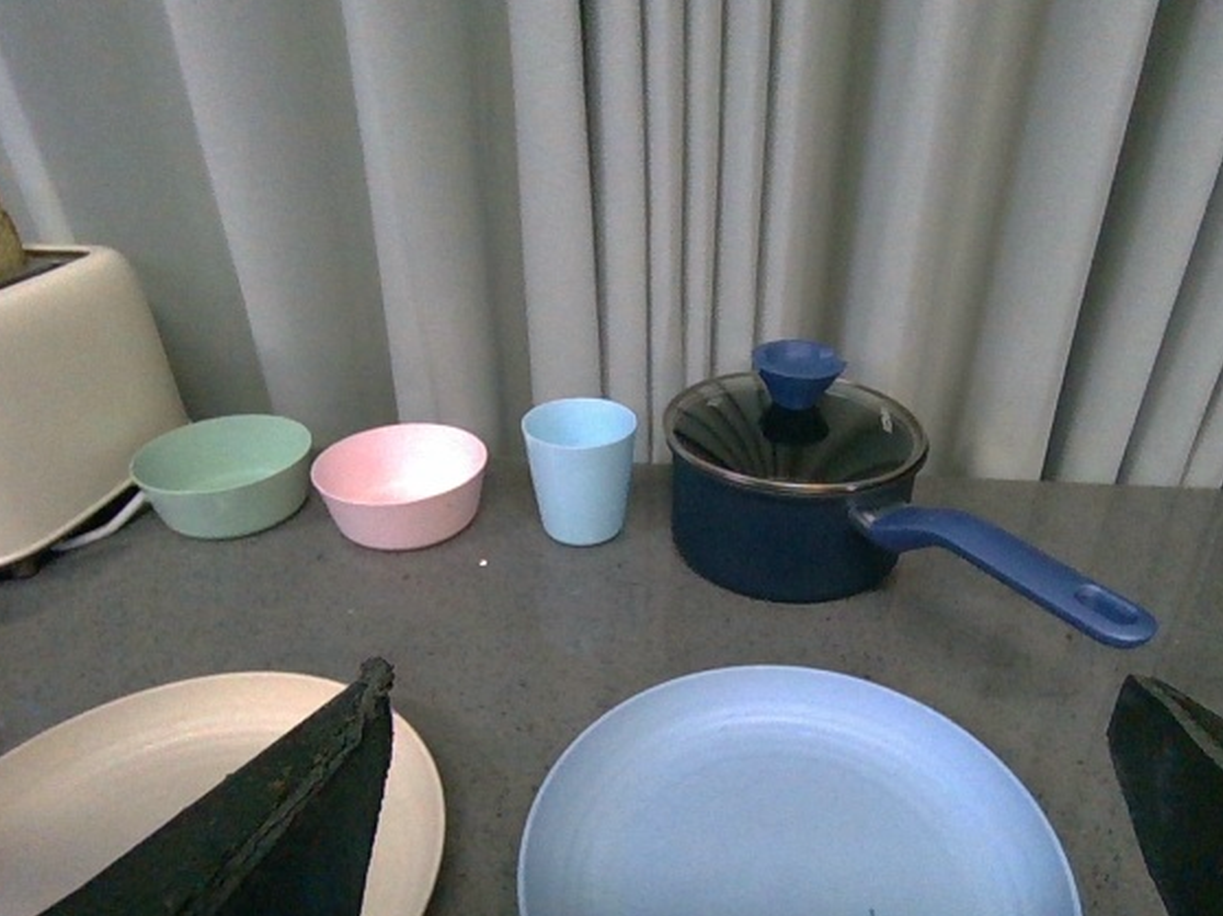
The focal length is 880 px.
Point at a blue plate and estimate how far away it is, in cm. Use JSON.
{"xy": [801, 857], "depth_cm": 38.2}
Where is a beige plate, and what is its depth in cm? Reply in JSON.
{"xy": [123, 746], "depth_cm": 41.6}
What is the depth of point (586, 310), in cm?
64.3
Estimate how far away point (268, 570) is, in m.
0.577
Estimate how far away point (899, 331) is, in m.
0.641
